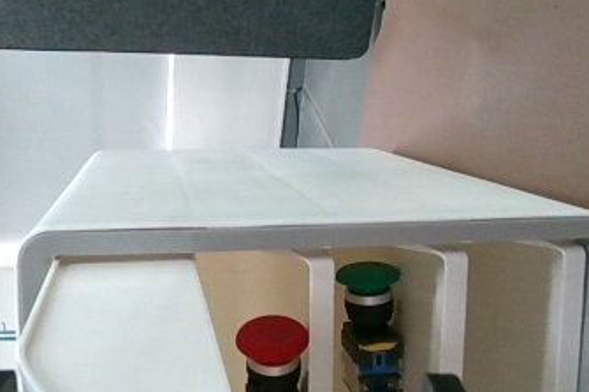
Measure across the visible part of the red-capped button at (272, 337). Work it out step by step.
True size ≈ 2.7 cm
Edges: (272, 315), (272, 366)
Size in the image = 366 - 315 = 51 px
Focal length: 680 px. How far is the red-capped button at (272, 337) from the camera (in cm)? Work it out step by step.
Distance = focal length × true size / size in the image = 680 × 2.7 / 51 = 36.0 cm
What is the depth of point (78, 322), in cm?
24.1
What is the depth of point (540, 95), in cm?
42.5
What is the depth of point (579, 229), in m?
0.335
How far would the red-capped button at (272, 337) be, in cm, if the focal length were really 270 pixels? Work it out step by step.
Distance = focal length × true size / size in the image = 270 × 2.7 / 51 = 14.3 cm
